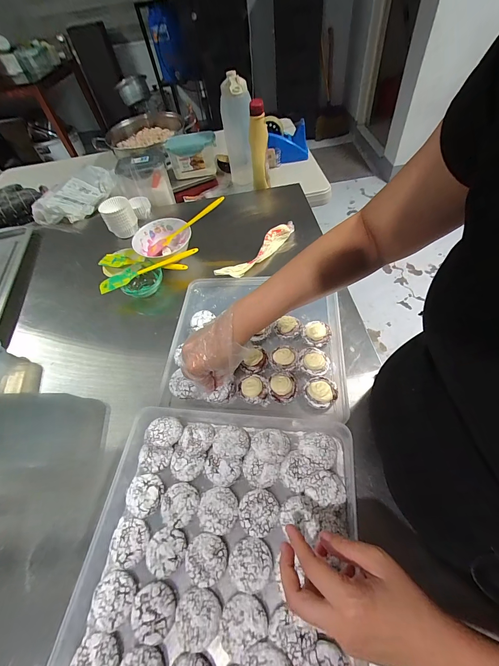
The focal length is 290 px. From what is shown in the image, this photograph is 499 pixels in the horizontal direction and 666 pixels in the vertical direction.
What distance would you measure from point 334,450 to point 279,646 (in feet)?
0.646

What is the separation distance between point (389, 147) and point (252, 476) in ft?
7.150

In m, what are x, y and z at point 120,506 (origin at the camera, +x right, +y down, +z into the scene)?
(-0.168, 0.226, 0.380)

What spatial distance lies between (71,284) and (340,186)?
81.10 inches

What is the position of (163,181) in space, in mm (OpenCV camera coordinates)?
(-237, -419, 804)

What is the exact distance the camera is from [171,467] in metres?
0.399

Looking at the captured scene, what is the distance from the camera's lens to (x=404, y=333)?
1.382 m

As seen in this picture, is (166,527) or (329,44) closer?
(166,527)

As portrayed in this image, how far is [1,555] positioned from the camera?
0.382m

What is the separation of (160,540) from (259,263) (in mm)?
501

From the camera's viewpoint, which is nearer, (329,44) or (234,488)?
(234,488)

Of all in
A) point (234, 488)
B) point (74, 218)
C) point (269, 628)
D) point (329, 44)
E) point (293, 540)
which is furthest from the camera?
point (329, 44)

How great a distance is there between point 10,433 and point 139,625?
35.9 centimetres

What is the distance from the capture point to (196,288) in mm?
611

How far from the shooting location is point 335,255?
13.34 inches

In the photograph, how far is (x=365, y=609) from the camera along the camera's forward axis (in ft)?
0.681

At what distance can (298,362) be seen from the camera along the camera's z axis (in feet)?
1.530

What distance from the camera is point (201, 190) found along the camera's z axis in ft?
2.920

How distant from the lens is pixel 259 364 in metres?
0.477

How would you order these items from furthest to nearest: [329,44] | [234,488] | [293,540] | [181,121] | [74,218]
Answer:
[329,44] > [181,121] > [74,218] > [234,488] > [293,540]

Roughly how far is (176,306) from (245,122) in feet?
2.080

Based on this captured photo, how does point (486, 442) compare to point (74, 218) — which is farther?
point (74, 218)

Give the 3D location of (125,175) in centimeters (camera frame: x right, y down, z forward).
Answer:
(-31.8, -40.3, 74.8)
